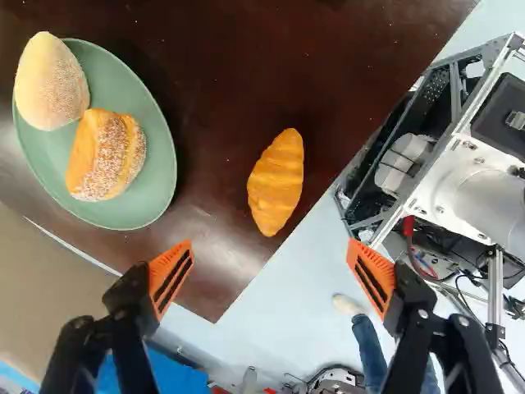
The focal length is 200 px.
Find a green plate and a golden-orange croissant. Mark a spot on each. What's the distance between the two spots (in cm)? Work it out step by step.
Green plate: pixel (117, 90), depth: about 24.2 cm
Golden-orange croissant: pixel (274, 185), depth: about 22.6 cm
Offset in the image plane: about 23.0 cm
Depth offset = 24.2 - 22.6 = 1.6 cm
Total distance = sqrt(offset in the image plane^2 + depth offset^2) = sqrt(23.0^2 + 1.6^2) = 23.1 cm
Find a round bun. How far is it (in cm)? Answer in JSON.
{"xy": [108, 151], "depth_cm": 22.1}
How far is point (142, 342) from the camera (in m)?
0.093
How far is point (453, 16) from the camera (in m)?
0.177
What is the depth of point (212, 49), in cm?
21.7
